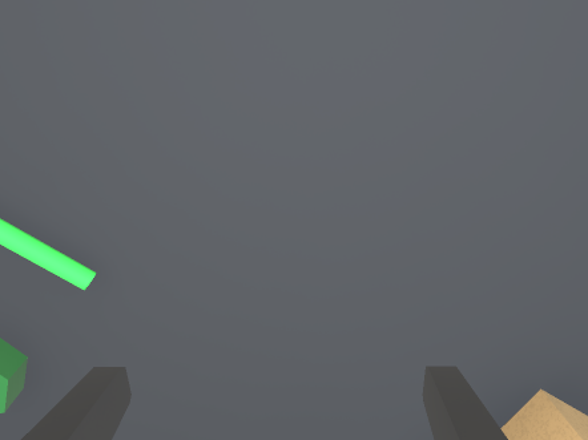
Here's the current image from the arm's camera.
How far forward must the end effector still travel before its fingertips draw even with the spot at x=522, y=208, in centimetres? About 6.2 centimetres, forward only.
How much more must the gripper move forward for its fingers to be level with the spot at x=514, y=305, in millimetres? 63 millimetres along the approach axis.
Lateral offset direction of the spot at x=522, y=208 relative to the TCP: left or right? Right, as far as I can tell.
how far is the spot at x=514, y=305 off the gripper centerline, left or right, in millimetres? Roughly 85 millimetres to the right.
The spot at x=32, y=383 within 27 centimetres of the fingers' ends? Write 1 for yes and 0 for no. 1
